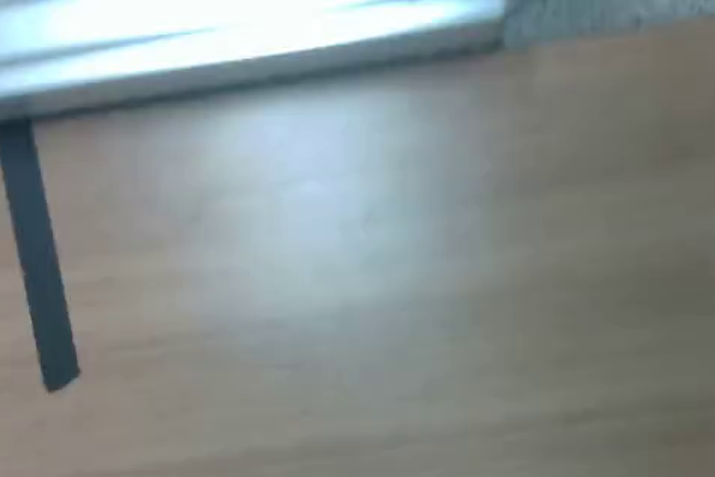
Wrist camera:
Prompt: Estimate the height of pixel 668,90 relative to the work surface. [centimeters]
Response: 0.0 cm

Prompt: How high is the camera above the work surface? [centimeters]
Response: 54.8 cm

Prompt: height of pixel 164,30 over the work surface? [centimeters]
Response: 5.8 cm

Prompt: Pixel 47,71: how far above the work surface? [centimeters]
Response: 5.8 cm

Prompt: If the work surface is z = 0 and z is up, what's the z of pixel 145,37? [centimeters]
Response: 5.8 cm

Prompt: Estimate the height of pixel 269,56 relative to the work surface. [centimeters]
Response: 5.0 cm

